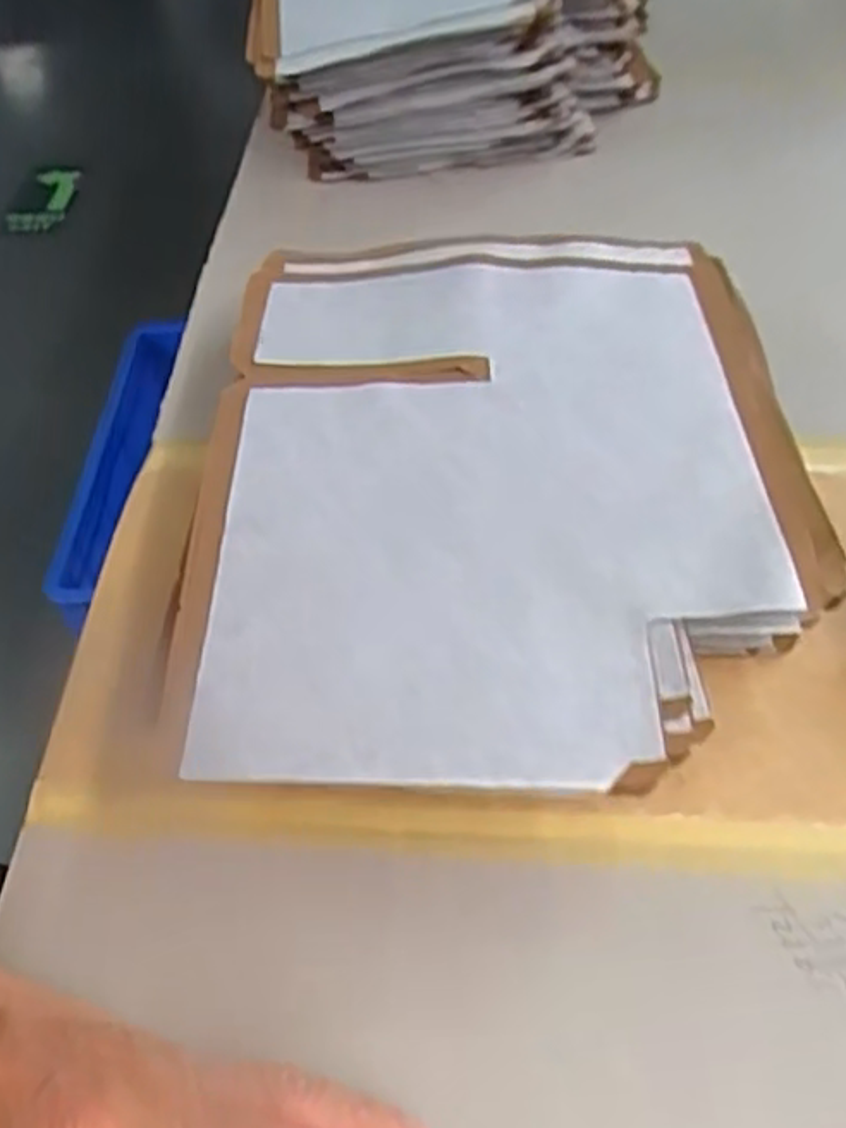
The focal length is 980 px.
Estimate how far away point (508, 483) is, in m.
0.324
